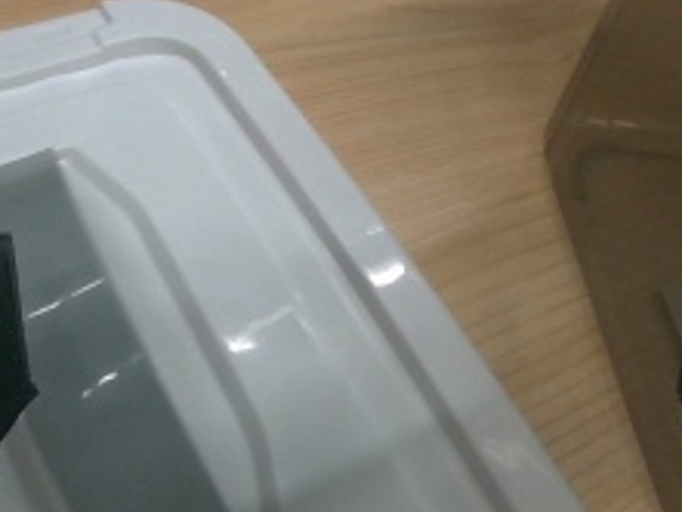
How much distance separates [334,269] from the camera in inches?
7.75

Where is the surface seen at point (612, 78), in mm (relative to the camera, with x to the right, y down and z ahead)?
(79, -52, 202)

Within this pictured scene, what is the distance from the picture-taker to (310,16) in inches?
10.02

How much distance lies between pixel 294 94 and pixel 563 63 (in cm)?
11.2

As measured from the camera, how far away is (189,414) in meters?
0.17

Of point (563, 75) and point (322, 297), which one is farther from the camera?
point (563, 75)

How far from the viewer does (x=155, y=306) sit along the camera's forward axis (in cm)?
17.9

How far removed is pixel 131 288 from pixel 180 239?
0.02 metres

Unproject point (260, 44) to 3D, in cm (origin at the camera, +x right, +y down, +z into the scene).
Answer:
(-3.0, -7.7, 24.0)

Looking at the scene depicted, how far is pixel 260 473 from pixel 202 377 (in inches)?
1.12

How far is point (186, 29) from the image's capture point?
0.747 ft

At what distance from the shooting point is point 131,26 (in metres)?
0.22

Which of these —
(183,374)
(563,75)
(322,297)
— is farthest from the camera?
(563,75)

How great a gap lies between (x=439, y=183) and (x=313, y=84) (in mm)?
57

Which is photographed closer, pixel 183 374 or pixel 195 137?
pixel 183 374

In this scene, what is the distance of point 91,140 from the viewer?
7.95 inches

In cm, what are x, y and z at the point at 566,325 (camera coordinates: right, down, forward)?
(6.6, 2.0, 20.4)

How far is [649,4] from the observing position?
186 millimetres

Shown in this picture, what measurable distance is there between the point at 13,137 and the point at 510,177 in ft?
0.53

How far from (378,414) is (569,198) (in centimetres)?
9.9

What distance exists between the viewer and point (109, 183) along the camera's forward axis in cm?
19.5

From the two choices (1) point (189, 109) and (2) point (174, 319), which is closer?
(2) point (174, 319)

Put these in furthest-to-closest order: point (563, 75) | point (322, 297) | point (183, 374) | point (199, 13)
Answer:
point (563, 75)
point (199, 13)
point (322, 297)
point (183, 374)
